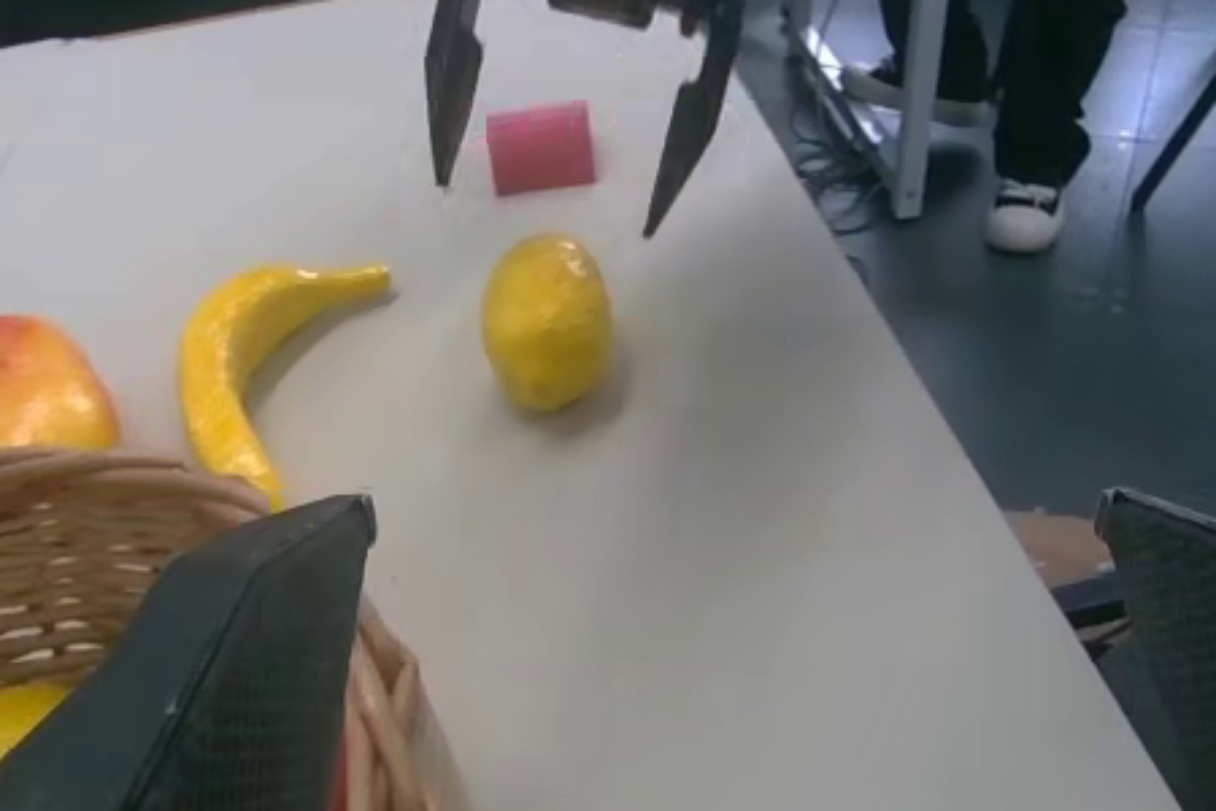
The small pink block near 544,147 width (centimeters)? My estimate is 4.6 centimeters.
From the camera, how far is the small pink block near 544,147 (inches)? Depth: 19.0 inches.
